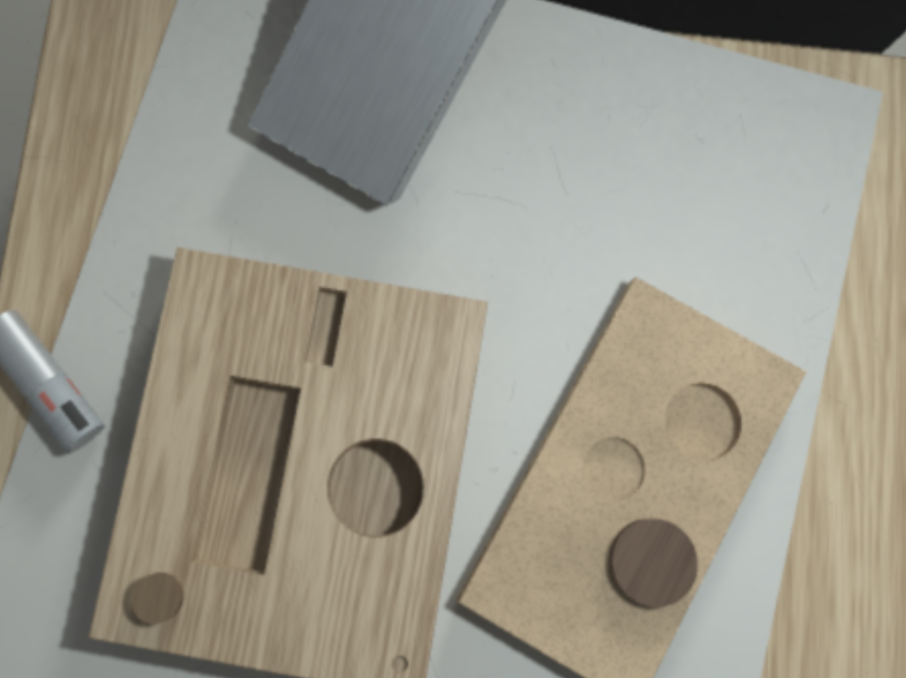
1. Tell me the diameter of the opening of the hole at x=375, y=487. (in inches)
1.7
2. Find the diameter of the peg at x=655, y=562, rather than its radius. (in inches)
1.5
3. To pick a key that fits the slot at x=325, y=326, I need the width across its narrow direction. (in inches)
0.5
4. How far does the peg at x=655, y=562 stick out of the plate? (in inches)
0.3
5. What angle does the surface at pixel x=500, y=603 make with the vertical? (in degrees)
90
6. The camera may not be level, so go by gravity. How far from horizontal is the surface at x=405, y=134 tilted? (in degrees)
26
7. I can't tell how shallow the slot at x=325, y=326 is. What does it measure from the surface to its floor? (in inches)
0.5
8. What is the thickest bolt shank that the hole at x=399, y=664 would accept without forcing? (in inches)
0.3
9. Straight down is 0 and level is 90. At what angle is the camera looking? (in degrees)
8
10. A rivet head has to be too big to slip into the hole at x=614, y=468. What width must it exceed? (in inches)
1.1
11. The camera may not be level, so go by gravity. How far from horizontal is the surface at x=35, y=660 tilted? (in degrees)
0
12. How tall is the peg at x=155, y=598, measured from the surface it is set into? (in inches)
0.4
